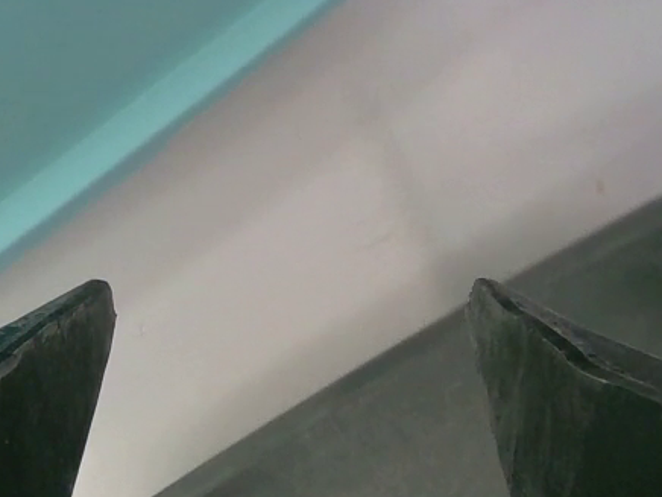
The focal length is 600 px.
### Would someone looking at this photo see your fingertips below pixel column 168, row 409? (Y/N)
N.

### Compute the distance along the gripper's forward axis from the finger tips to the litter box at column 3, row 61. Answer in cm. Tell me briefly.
I'd say 4 cm.

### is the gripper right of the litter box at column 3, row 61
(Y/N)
Y

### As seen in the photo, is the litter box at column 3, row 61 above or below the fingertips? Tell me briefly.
In the photo, the litter box at column 3, row 61 is above the fingertips.

